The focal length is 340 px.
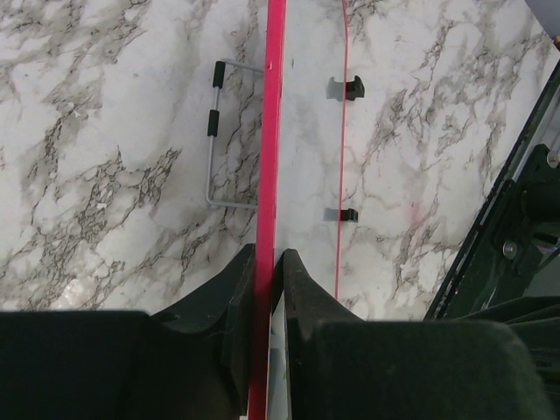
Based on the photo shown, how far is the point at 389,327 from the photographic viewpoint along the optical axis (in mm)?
33

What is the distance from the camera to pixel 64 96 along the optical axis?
308 millimetres

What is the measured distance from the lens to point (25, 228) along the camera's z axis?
29.5 centimetres

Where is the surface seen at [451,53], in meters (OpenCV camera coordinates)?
(0.243, -0.231, 0.489)

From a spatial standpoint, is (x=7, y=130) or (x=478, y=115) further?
(x=478, y=115)

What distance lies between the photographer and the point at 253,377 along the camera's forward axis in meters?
0.114

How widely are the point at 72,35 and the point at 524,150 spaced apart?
24.94 inches

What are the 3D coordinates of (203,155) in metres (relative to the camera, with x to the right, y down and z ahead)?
(-0.081, -0.061, 0.354)

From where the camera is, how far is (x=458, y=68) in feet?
1.624

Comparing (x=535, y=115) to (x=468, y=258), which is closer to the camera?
(x=468, y=258)

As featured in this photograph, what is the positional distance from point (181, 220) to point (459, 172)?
0.392 metres

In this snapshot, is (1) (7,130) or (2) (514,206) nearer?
(1) (7,130)

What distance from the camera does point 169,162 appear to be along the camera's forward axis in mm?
341

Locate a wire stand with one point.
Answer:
[213, 127]

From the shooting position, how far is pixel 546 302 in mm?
154

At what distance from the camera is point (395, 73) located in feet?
1.480

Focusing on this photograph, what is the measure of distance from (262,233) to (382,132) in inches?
14.33

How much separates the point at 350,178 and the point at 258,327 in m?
0.328
